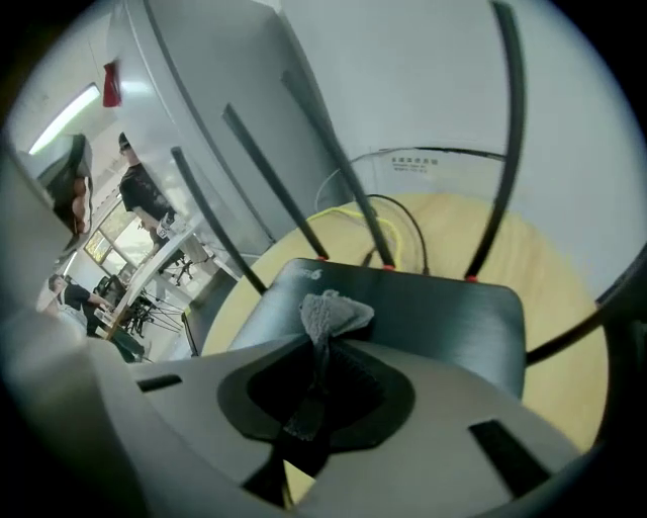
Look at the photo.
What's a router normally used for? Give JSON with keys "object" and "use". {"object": "router", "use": "connecting devices to a network and the internet"}
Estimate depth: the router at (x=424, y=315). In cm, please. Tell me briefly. Measured from the camera, the router at (x=424, y=315) is 10.1cm away.
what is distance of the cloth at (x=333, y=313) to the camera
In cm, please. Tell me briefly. Looking through the camera, the cloth at (x=333, y=313) is about 10.1cm away.
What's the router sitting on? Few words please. On the round table
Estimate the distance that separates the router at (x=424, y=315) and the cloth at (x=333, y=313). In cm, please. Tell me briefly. The Euclidean distance from the router at (x=424, y=315) to the cloth at (x=333, y=313) measures 7.1cm.
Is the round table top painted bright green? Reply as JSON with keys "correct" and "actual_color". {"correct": false, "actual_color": "light yellow wood tone"}
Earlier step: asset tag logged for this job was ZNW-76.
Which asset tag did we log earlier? The asset tag logged earlier was ZNW-76.
